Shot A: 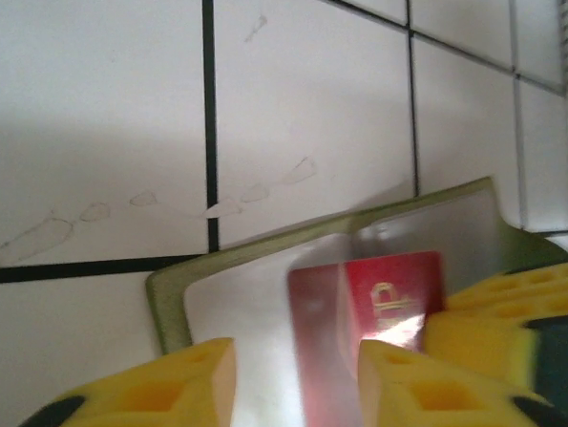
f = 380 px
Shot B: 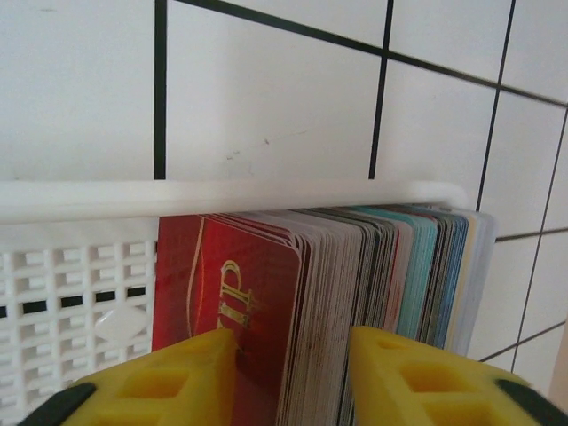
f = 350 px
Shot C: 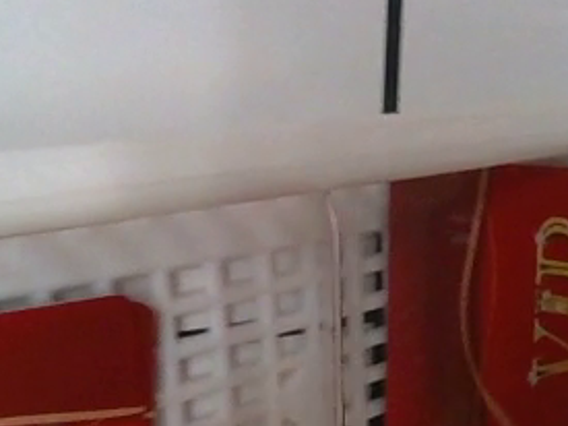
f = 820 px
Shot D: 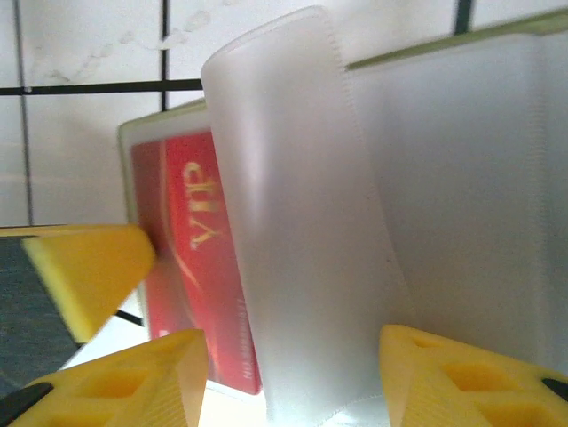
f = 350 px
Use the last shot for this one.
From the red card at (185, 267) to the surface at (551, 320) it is 10.9 cm.
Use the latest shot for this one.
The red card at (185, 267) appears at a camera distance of 12.9 cm.
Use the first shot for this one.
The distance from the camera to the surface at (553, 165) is 25.3 cm.
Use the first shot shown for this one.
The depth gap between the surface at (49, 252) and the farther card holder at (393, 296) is 3.5 cm.
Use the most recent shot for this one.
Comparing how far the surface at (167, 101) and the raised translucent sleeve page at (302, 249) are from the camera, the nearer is the raised translucent sleeve page at (302, 249).
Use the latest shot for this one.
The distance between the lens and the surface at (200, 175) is 11.9 cm.
